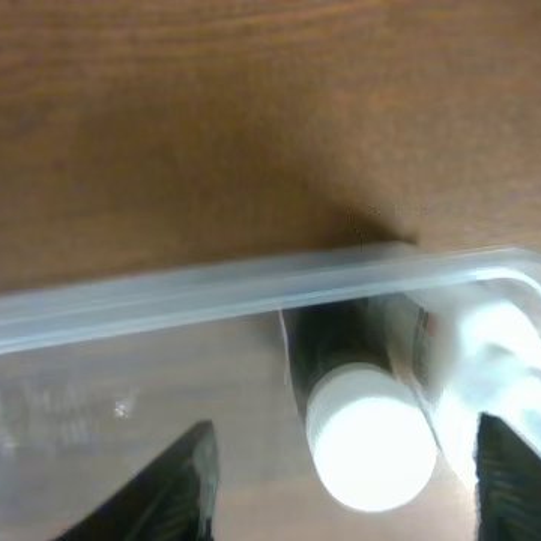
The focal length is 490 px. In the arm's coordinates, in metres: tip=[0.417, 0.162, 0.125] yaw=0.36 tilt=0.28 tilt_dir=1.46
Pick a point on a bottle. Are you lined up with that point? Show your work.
Bottle: at (367, 427)
Going straight down, the gripper lands at: (311, 383)
Error right in the image ≈ 0.013 m
Error up in the image ≈ -0.008 m
Image right, in the arm's axes = (cos(yaw), sin(yaw)) = (cos(0.36), sin(0.36)) = (0.936, 0.352)
Image up, in the arm's axes = (-sin(yaw), cos(yaw)) = (-0.352, 0.936)
Move = error right · image right + error up · image up = 0.013 · (0.936, 0.352) + (-0.008) · (-0.352, 0.936) = (0.015, -0.003) m
Target = tip + move = (0.417, 0.162) + (0.015, -0.003) = (0.432, 0.159) m
Length of the move = √(0.015² + (-0.003)²) = 0.015 m
Lined up (within 0.02 m)? 0.015 < 0.02, so yes
